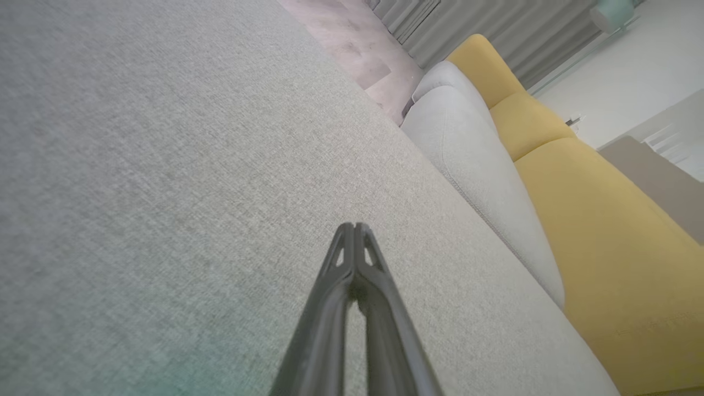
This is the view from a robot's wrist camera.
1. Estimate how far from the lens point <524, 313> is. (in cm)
Approx. 29.1 cm.
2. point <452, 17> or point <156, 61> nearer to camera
Point <156, 61>.
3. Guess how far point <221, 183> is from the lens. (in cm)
Approx. 13.4 cm.
